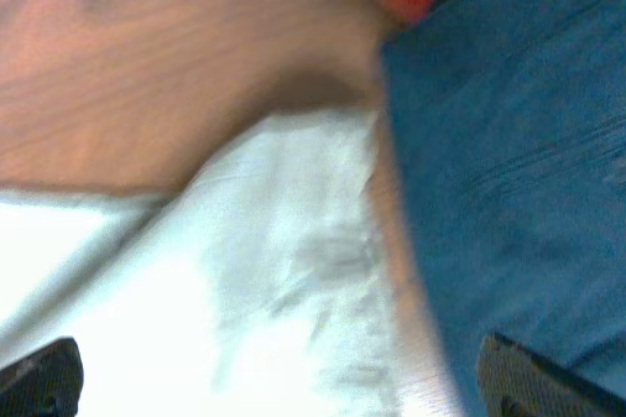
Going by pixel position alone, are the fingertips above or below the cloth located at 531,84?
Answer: below
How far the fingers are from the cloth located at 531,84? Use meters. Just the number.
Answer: 0.192
